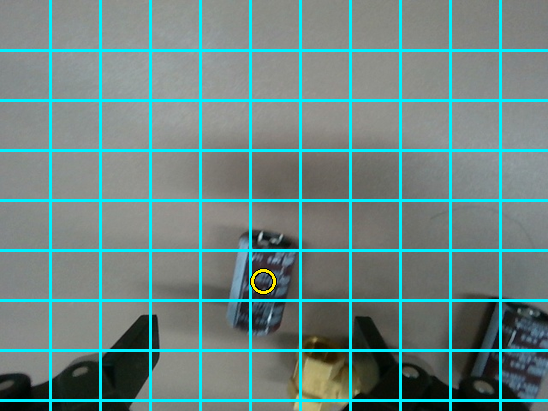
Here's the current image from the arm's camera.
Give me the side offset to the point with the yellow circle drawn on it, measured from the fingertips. Something like 0.4 cm to the right.
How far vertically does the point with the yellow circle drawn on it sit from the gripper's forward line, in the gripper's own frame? That's 2.7 cm up, gripper frame.
